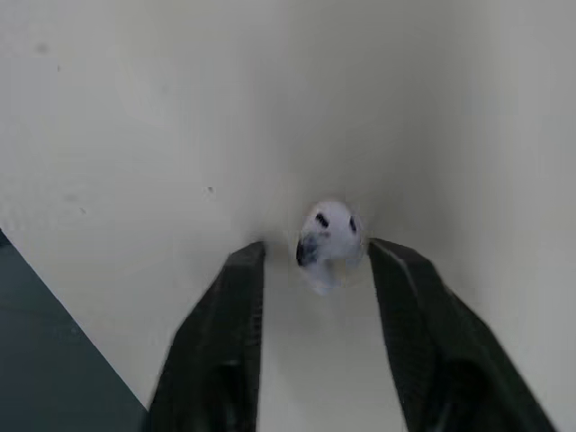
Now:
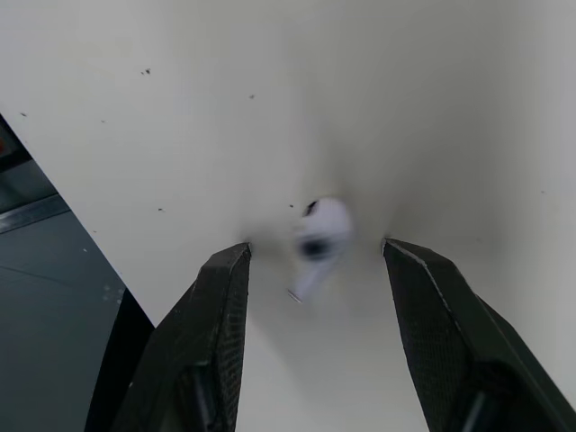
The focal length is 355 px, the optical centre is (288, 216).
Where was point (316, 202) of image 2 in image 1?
moved
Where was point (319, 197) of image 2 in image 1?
moved
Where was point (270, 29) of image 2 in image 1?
out of view
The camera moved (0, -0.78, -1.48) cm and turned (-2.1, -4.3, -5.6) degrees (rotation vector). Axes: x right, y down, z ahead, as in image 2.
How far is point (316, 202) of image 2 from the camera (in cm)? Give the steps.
Same point in image 1: it moved, so can't triangulate
Depth by eye: about 9.6 cm
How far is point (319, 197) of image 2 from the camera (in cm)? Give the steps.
Same point in image 1: it moved, so can't triangulate
Depth by eye: about 9.5 cm
